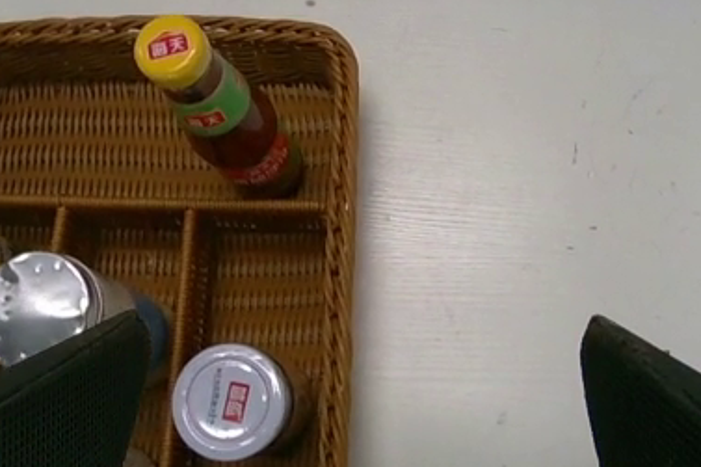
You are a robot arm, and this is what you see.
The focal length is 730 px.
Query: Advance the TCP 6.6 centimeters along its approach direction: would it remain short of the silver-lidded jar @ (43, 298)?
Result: Yes.
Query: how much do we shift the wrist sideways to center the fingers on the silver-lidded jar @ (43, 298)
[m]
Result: Left by 0.161 meters.
